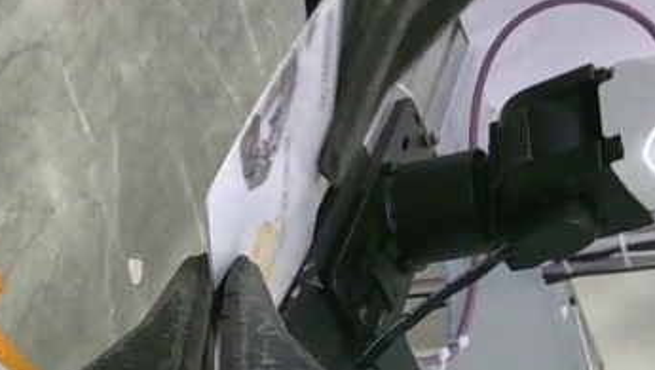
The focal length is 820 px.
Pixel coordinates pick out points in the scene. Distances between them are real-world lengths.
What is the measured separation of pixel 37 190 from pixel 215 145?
0.11 m

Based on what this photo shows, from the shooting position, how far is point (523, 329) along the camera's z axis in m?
0.73

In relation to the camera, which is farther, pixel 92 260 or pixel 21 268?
pixel 92 260

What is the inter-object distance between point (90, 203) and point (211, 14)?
5.39 inches

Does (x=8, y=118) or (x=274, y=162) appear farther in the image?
(x=8, y=118)

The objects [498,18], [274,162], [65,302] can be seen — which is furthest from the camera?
[498,18]

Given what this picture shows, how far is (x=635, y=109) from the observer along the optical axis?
0.41 metres

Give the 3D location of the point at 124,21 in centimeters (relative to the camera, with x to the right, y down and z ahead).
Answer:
(-8.4, -6.8, 33.3)

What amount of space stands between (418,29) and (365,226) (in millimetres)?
271

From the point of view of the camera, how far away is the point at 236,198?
13.2cm

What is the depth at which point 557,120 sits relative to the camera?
433 millimetres

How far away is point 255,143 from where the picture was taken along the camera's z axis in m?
0.14

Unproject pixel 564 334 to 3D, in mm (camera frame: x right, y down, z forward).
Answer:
(234, 150, 841)

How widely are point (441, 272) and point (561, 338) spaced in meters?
0.35

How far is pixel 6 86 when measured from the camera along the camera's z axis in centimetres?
27.0

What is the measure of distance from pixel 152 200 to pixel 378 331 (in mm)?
176

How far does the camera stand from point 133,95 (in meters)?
0.33

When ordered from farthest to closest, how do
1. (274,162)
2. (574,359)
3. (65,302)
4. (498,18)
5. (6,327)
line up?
(574,359) → (498,18) → (65,302) → (6,327) → (274,162)

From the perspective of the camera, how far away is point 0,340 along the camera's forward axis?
0.23 meters

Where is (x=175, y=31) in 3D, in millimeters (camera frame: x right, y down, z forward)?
(-69, -69, 362)

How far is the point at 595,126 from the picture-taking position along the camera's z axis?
422 millimetres

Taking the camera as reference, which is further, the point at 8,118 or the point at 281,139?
the point at 8,118

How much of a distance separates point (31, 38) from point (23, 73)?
0.01 metres
